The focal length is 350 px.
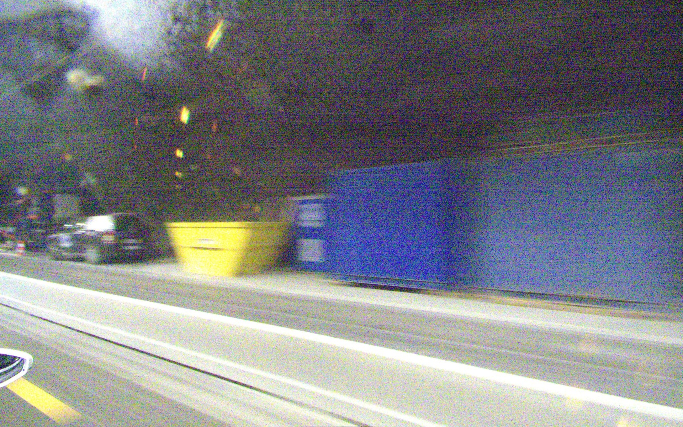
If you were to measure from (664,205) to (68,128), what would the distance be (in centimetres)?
2246

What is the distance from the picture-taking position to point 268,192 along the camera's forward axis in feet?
44.3

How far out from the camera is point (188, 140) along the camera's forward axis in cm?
1420

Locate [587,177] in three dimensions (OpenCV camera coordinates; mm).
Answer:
(4122, -687, 5857)

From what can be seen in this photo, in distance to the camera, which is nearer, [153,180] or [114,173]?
[153,180]

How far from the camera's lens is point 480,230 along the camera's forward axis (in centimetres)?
673

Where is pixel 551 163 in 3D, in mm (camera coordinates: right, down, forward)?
(3694, -958, 6154)

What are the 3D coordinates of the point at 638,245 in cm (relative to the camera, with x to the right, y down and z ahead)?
(468, 39, 550)

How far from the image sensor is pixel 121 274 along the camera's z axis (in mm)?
10449

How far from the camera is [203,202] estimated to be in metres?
15.7

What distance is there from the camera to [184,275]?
10104 millimetres

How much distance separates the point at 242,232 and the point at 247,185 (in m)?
4.90

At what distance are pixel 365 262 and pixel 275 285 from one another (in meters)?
2.29

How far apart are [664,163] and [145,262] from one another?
1535 cm

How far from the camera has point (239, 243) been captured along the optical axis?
9583mm

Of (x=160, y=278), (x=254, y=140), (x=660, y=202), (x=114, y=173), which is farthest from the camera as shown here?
(x=114, y=173)

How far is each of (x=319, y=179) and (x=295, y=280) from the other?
3.97m

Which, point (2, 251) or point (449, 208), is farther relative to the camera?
point (2, 251)

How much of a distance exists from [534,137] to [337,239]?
4.61m

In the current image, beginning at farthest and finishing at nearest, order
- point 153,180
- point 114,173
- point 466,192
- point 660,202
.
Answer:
point 114,173 → point 153,180 → point 466,192 → point 660,202

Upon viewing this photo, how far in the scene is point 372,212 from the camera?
800 cm

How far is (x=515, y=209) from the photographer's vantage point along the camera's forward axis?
6.42 m
